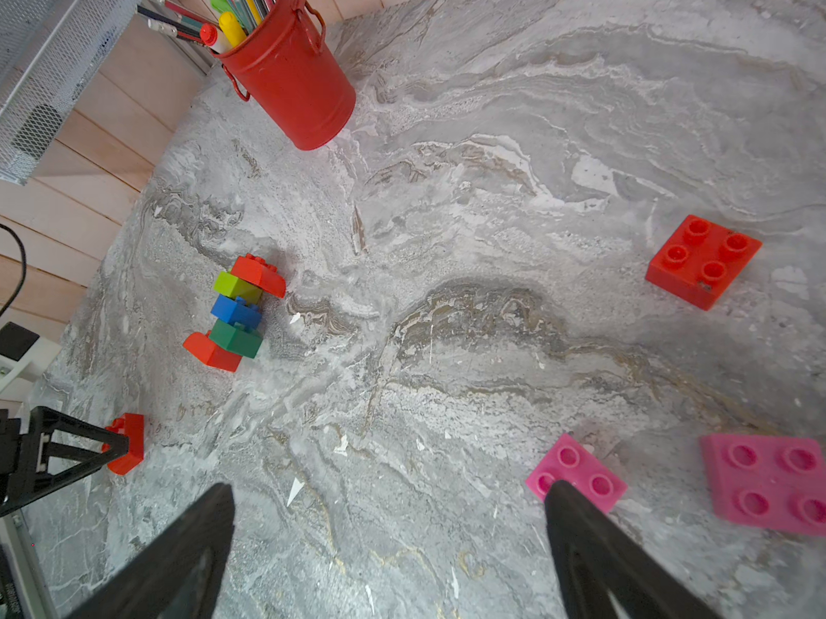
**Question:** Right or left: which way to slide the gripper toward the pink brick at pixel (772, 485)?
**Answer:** Looks like right.

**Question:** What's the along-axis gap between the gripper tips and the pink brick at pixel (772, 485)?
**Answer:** 3.2 cm more.

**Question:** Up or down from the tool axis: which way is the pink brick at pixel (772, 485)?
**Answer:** It's down in the gripper's frame.

